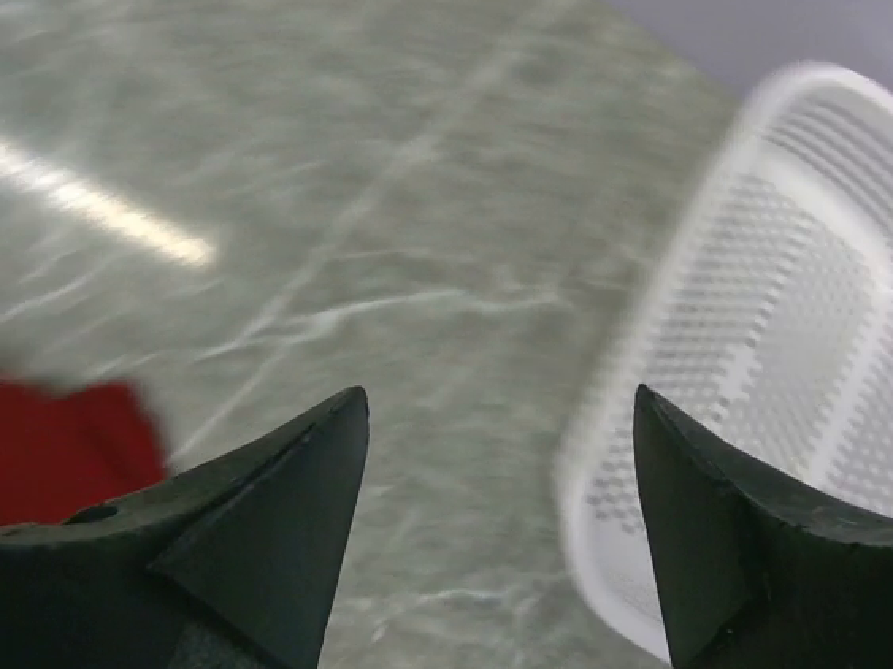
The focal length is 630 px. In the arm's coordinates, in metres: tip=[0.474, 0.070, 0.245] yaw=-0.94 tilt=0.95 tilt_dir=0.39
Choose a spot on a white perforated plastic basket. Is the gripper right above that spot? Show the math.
White perforated plastic basket: pixel (822, 316)
Spot straight below the gripper: (392, 371)
Error right in the picture ≈ 0.308 m
Error up in the picture ≈ 0.037 m
Picture right, in the arm's axes = (cos(yaw), sin(yaw)) = (cos(-0.94), sin(-0.94)) = (0.590, -0.808)
Picture up, in the arm's axes = (-sin(yaw), cos(yaw)) = (0.808, 0.590)
Move = error right · picture right + error up · picture up = 0.308 · (0.590, -0.808) + 0.037 · (0.808, 0.590) = (0.212, -0.227) m
Goal = tip + move = (0.474, 0.070) + (0.212, -0.227) = (0.686, -0.157) m
Length of the move = √(0.212² + (-0.227)²) = 0.311 m
Lined up (within 0.02 m)? 0.311 ≥ 0.02, so no
